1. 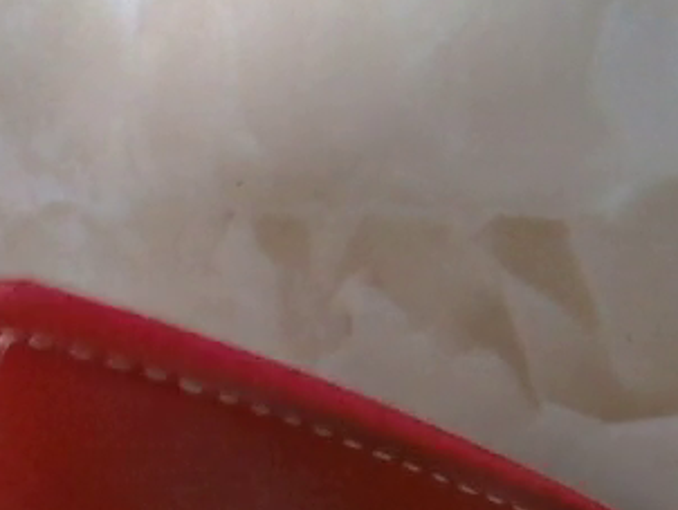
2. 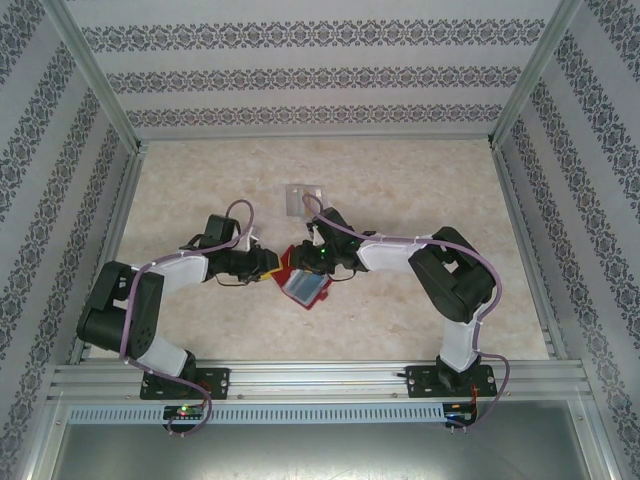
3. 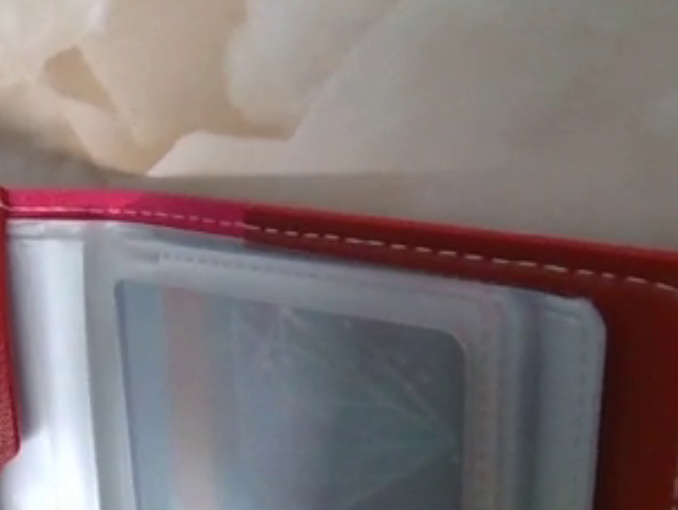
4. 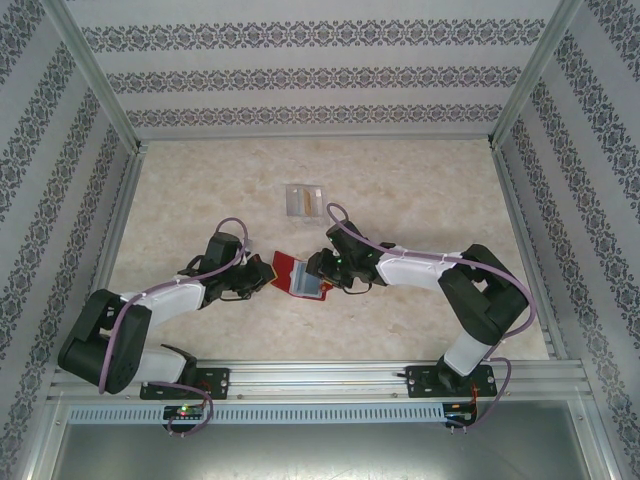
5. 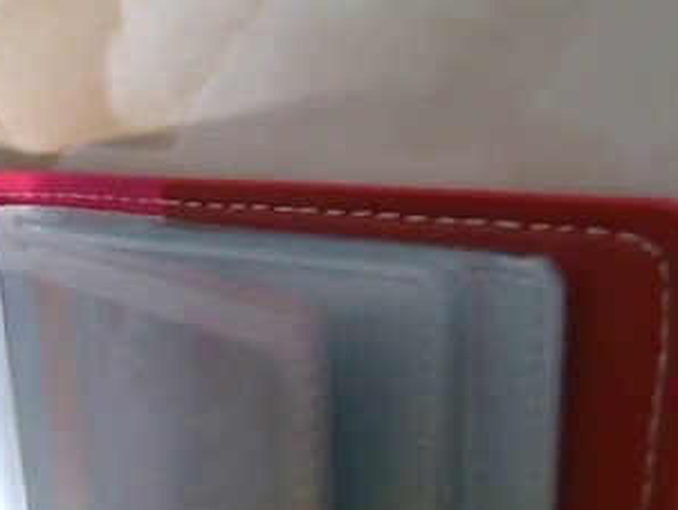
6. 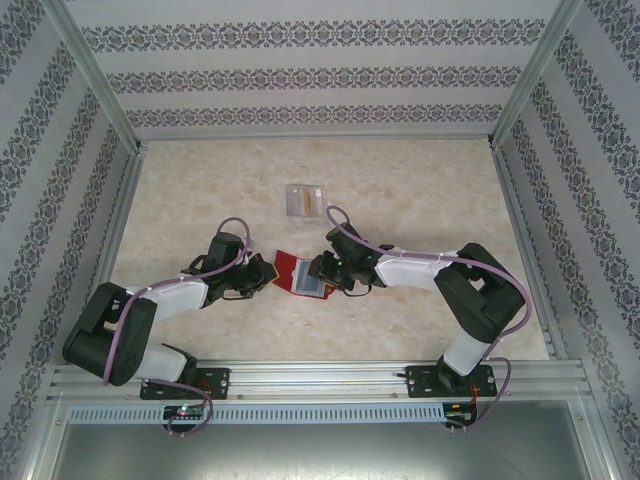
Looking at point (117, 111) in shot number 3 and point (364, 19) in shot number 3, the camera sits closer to point (364, 19) in shot number 3.
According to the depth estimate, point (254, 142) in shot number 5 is 10 centimeters from the camera.
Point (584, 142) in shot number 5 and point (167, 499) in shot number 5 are 6 centimeters apart.
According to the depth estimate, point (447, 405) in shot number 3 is 9 centimeters from the camera.
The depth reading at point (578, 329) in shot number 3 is 9 centimeters.
